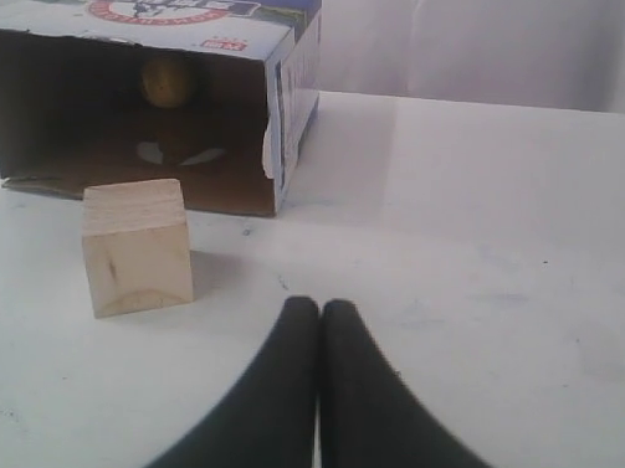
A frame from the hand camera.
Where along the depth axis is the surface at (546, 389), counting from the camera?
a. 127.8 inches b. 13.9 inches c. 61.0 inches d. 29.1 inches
b.
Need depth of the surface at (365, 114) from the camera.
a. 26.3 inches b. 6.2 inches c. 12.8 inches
a.
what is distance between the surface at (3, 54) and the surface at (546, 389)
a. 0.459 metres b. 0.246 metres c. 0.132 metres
a.
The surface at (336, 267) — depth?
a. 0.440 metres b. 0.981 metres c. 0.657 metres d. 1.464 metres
a.
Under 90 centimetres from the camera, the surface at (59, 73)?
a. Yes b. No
a.
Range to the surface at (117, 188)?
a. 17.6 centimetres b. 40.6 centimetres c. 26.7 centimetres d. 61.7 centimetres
b.
